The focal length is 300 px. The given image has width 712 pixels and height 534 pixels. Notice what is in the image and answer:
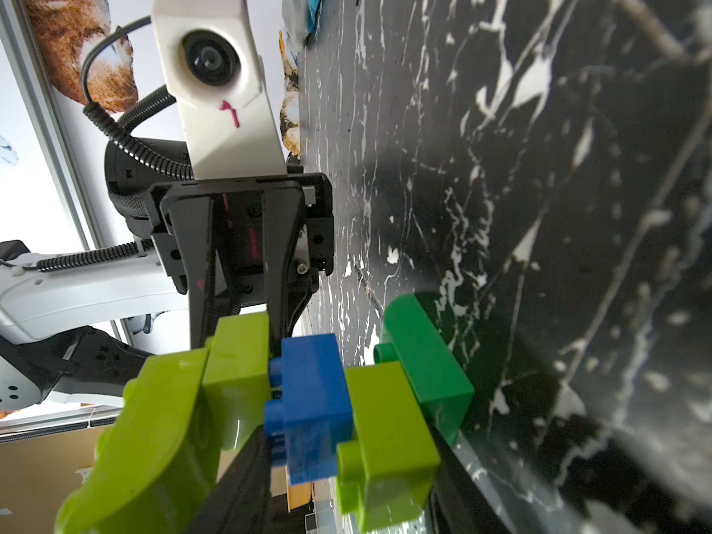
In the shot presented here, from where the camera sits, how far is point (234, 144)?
141 mm

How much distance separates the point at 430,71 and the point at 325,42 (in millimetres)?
149

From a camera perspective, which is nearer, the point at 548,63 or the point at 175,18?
the point at 548,63

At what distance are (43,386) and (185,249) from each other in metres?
0.29

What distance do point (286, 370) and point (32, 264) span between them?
296mm

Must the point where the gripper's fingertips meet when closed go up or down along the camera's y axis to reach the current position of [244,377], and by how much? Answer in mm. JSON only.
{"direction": "up", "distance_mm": 25}

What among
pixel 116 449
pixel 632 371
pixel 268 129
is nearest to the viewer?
pixel 632 371

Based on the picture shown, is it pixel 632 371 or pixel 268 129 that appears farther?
pixel 268 129

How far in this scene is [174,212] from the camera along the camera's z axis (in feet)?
0.43

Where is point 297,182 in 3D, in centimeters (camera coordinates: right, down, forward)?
(-3.1, -4.1, 15.6)

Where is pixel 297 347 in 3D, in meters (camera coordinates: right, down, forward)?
(-0.017, 0.022, 0.087)

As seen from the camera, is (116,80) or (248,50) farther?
(116,80)

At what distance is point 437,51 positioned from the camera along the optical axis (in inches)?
3.36

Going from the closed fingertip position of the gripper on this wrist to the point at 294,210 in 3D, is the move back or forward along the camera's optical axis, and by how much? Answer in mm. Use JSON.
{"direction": "forward", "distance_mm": 46}

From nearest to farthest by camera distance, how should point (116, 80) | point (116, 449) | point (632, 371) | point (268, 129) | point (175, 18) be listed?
point (632, 371), point (116, 449), point (175, 18), point (268, 129), point (116, 80)

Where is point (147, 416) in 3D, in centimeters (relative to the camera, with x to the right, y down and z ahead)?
(-5.1, 3.4, 7.2)

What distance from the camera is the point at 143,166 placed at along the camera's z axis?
19.3cm

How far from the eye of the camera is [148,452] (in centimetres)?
6.5

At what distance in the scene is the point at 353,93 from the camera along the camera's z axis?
0.15m

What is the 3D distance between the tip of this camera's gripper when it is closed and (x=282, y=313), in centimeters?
5.5

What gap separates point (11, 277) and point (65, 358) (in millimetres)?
103

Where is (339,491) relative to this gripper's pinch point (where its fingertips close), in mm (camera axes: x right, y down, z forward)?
(-3, -1, -23)

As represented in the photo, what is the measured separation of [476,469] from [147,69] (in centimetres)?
69.9

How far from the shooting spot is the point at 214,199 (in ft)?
0.45

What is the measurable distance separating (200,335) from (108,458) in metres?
0.06

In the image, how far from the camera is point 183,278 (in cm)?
15.9

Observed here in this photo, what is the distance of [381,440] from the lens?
6.7cm
